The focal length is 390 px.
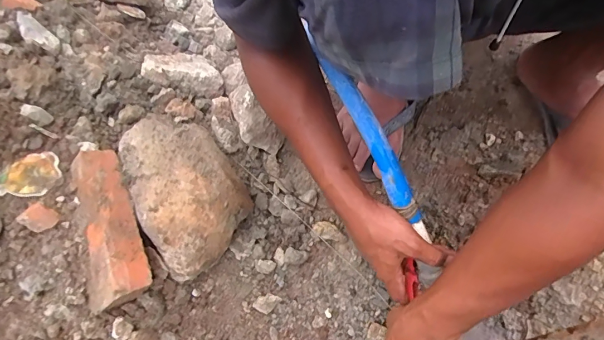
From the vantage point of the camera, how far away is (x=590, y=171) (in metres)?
0.284

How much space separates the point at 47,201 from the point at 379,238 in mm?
409

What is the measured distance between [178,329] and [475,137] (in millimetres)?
510

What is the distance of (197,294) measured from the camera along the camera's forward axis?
534 millimetres

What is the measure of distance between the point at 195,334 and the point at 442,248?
34.1 cm

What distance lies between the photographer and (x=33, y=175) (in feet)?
1.589

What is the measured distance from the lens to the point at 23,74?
50.0 cm

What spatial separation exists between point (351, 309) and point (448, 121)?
32.8cm

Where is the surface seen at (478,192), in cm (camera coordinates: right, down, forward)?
(25.5, 3.3, 55.1)

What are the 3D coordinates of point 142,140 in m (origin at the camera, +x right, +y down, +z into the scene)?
(-0.214, -0.039, 0.522)

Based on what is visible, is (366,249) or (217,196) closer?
(366,249)

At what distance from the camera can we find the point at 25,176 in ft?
1.573

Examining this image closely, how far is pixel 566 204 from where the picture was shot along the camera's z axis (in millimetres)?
298

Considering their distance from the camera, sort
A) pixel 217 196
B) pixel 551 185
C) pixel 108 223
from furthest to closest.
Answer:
pixel 217 196 → pixel 108 223 → pixel 551 185

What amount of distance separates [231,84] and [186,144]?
15.9 cm

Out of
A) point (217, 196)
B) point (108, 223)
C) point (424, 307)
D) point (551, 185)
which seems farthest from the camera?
point (217, 196)

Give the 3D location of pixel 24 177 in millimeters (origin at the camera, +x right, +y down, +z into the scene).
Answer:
(-339, 9, 479)

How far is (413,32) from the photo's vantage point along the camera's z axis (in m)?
0.232

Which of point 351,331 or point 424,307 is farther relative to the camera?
point 351,331

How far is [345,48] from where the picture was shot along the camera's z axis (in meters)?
0.269

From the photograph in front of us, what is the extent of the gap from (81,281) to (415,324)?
1.325 feet

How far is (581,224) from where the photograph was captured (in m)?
0.292

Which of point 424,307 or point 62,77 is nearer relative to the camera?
point 424,307
